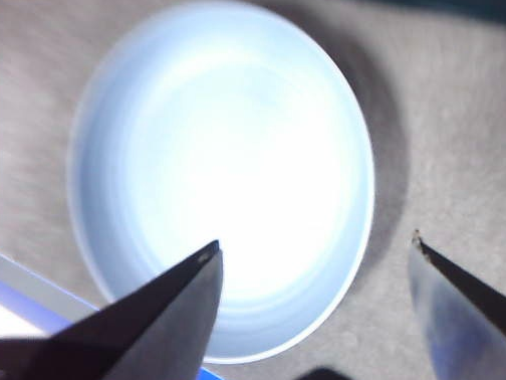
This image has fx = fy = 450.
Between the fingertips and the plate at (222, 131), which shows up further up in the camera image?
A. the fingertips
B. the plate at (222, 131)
B
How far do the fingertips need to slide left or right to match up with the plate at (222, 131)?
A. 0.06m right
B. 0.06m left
B
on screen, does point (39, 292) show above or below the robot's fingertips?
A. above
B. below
B
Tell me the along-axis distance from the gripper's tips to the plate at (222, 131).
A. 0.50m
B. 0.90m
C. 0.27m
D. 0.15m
D
